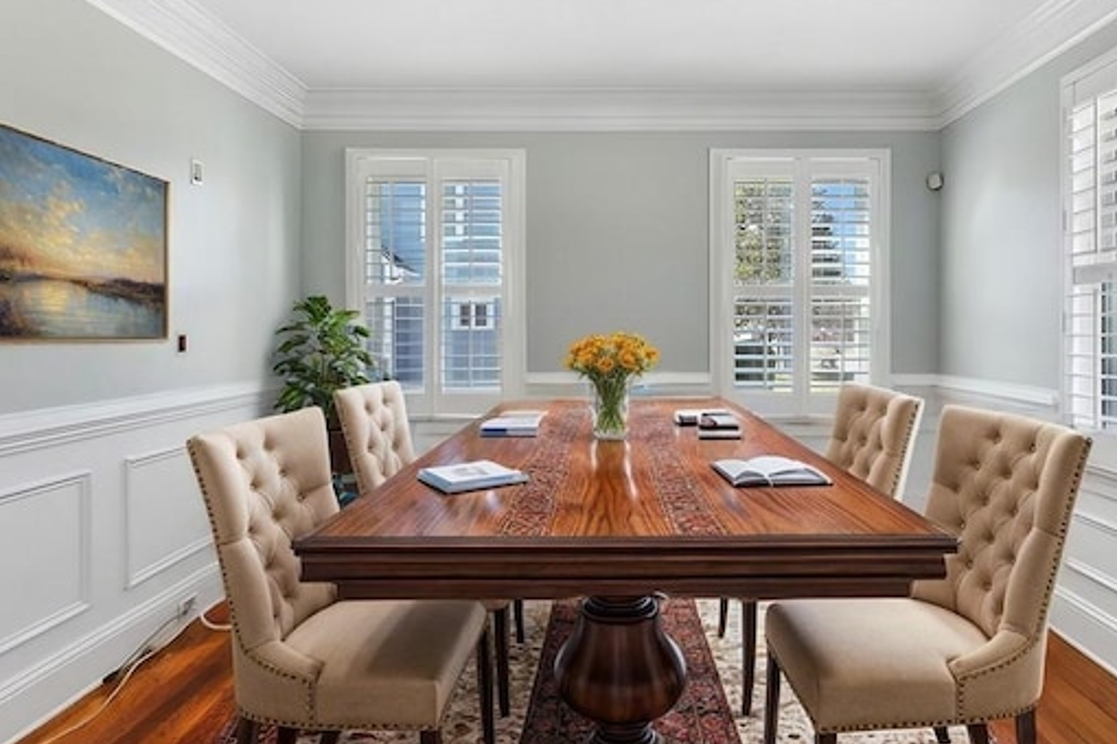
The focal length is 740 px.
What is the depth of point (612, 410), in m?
2.45
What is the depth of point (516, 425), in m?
2.64
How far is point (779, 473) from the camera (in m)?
1.89
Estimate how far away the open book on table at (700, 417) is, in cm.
294.5
